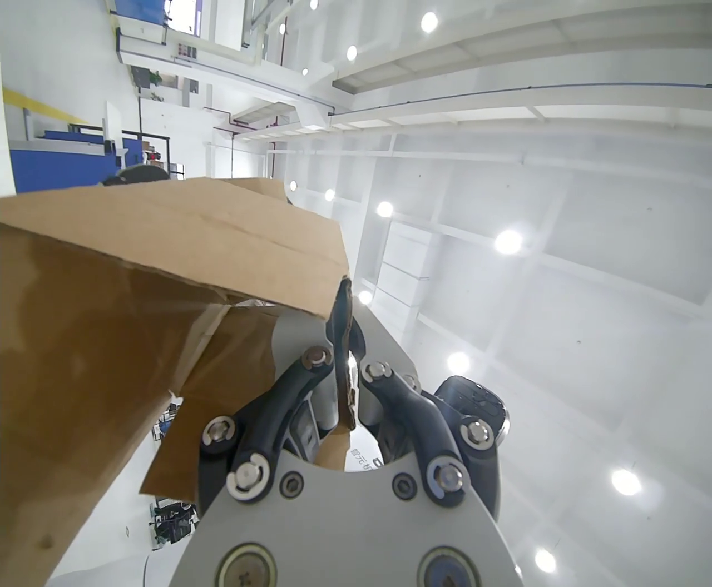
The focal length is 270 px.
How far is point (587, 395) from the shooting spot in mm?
5862

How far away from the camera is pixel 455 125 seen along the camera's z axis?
21.192ft

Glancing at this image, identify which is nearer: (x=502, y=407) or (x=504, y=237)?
(x=502, y=407)

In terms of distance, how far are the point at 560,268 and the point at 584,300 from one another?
0.898m

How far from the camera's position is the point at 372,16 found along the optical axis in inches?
259.87

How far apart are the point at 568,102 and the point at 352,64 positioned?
6.046 m

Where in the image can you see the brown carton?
(138, 278)

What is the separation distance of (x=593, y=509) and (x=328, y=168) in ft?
43.208

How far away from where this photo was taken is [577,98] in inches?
148.73

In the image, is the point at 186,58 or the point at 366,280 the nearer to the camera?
the point at 186,58

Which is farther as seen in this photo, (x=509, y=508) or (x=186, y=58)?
(x=509, y=508)

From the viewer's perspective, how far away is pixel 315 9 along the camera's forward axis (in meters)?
6.973

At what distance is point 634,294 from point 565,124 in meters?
3.780

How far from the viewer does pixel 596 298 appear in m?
5.720

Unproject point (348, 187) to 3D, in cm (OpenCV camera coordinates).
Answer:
(6.1, -431.1, 1008.3)

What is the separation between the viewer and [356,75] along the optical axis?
7566mm

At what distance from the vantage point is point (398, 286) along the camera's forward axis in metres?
9.223

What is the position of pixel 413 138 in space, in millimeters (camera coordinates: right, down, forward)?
(2063, -5081, 8155)
